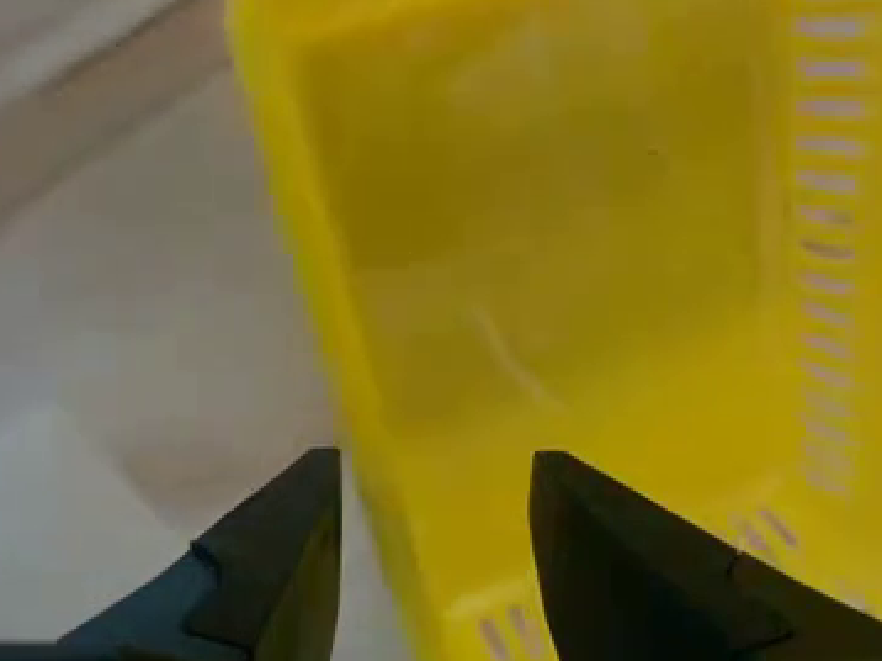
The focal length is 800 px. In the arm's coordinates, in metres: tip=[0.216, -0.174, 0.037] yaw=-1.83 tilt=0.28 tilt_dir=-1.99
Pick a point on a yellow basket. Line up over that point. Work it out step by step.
Yellow basket: pixel (698, 144)
Where the gripper would land: (354, 346)
Gap right in the image: about 0.070 m
Gap up in the image: about 0.036 m
Image right, in the arm's axes = (cos(yaw), sin(yaw)) = (cos(-1.83), sin(-1.83)) = (-0.256, -0.967)
Image up, in the arm's axes = (-sin(yaw), cos(yaw)) = (0.967, -0.256)
Move = gap right * image right + gap up * image up = 0.070 * (-0.256, -0.967) + 0.036 * (0.967, -0.256) = (0.017, -0.077) m
Goal = tip + move = (0.216, -0.174) + (0.017, -0.077) = (0.233, -0.251) m
Length of the move = sqrt(0.017^2 + (-0.077)^2) = 0.079 m
Lined up before the move (within 0.02 m)? 0.079 >= 0.02, so no
